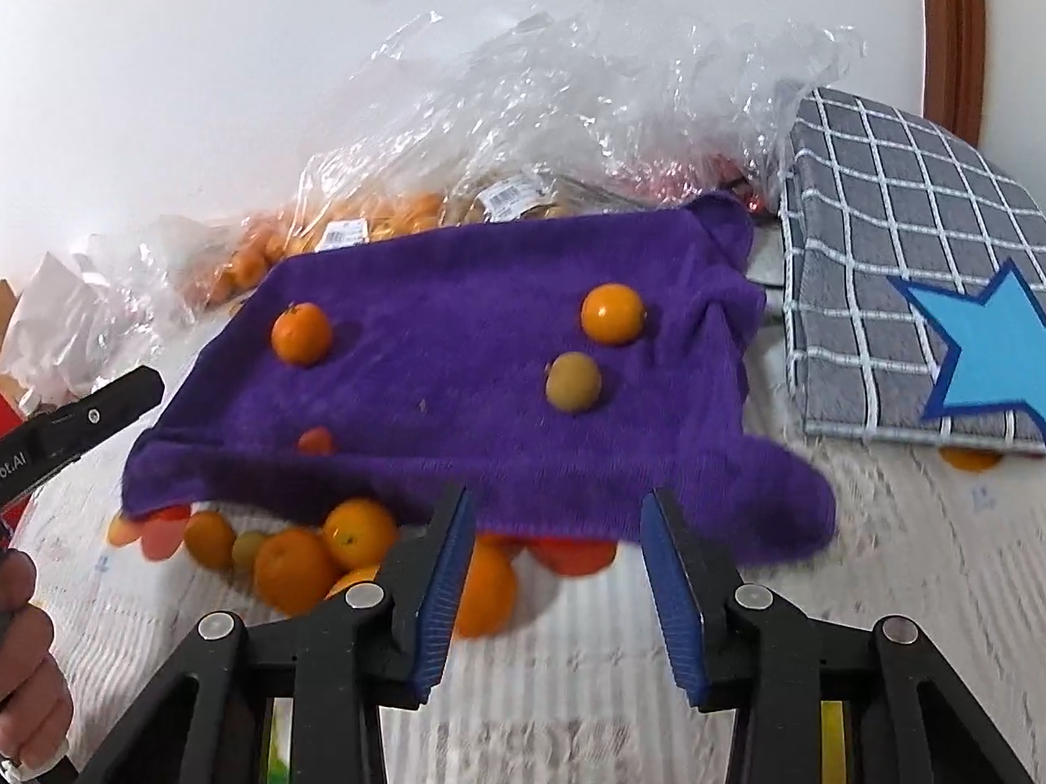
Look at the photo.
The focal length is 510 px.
Estimate the glossy orange fruit at <611, 307>'s real width, not how big it looks in the image. Report lengths in m.
0.035

the depth at the glossy orange fruit at <611, 307>, in m?
0.263

How far is the dull yellow-green fruit at <570, 378> from where the picture was taken, in m?
0.236

Now find how far the glossy orange fruit at <611, 307> is from the purple towel at <452, 322>. Report lengths in m.
0.112

Quick one: is the dull yellow-green fruit at <570, 378> under 0.059 meters wide?
yes

